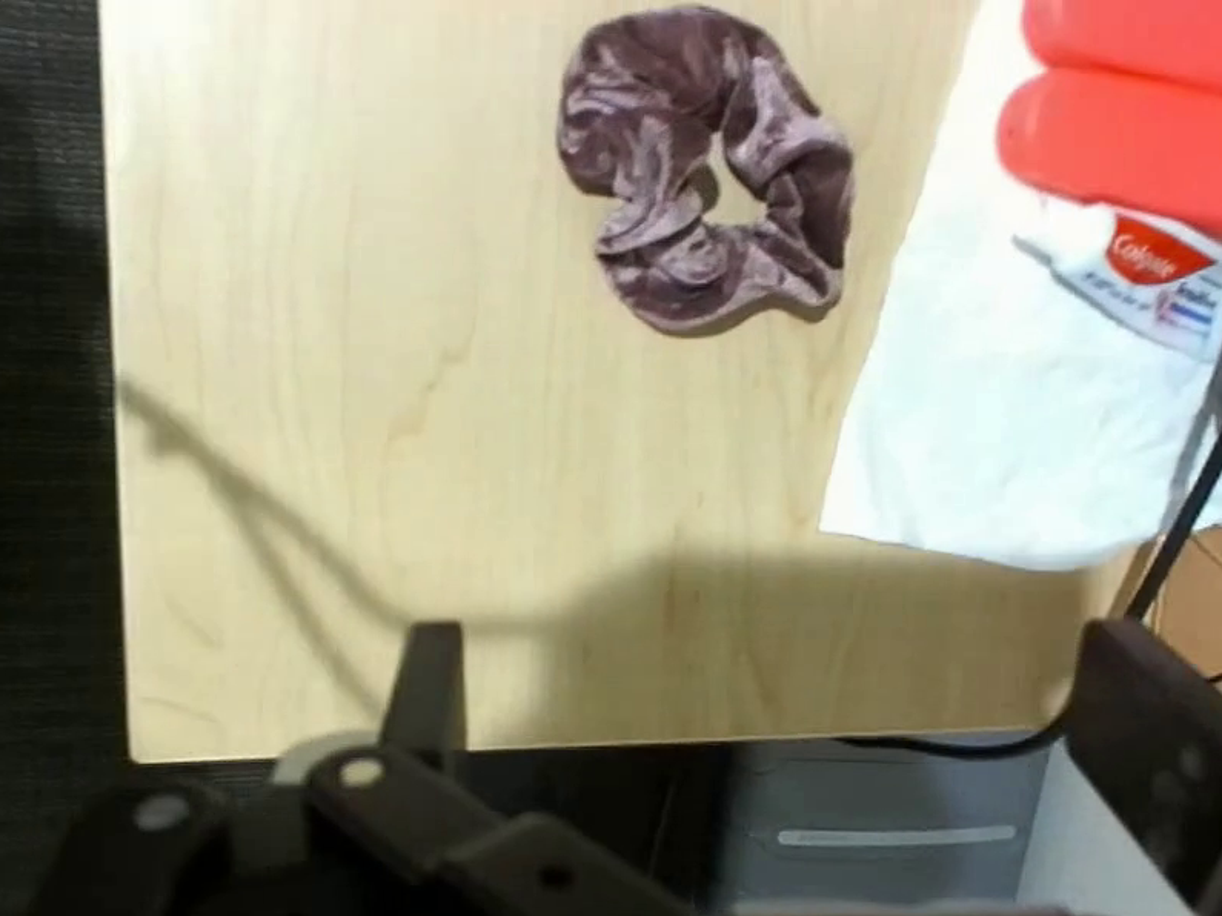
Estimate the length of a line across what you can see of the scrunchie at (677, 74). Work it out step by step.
Actual size ≈ 7.9 cm
Edge pixels: (581, 187), (844, 140)
Apparent size = √((844 − 581)² + (187 − 140)²) = 267 px
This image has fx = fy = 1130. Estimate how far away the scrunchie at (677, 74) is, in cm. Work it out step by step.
Distance from the camera = focal length × actual size / apparent size = 1130 × 7.9 / 267 = 33.4 cm
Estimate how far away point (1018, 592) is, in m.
0.423
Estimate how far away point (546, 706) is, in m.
0.397
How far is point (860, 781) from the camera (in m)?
1.045
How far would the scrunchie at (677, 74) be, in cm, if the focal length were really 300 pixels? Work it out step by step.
Distance from the camera = focal length × actual size / apparent size = 300 × 7.9 / 267 = 8.9 cm
